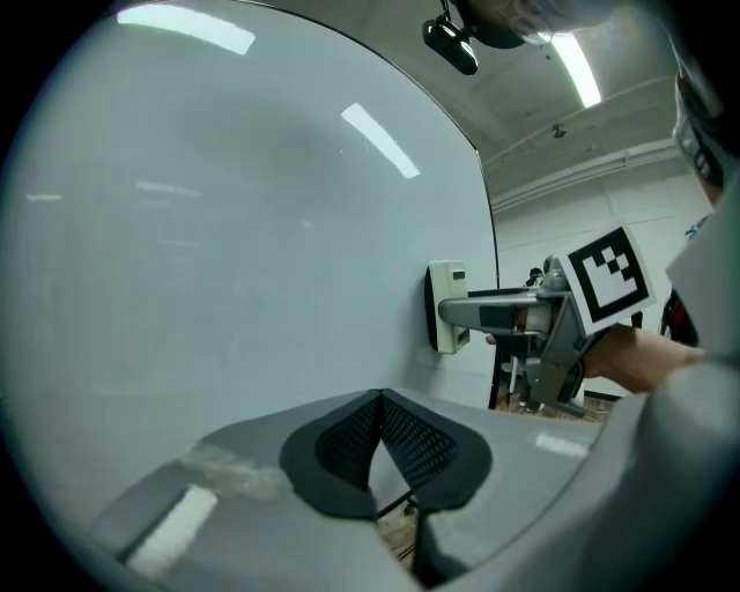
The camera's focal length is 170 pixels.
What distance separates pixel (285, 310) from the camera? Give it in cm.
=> approx. 11.6 cm
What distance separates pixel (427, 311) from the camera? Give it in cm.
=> approx. 21.0 cm
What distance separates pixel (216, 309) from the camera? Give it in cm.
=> approx. 9.0 cm
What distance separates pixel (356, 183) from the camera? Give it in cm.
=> approx. 15.4 cm
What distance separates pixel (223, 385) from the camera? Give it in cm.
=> approx. 8.9 cm
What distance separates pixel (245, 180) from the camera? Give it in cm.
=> approx. 9.6 cm
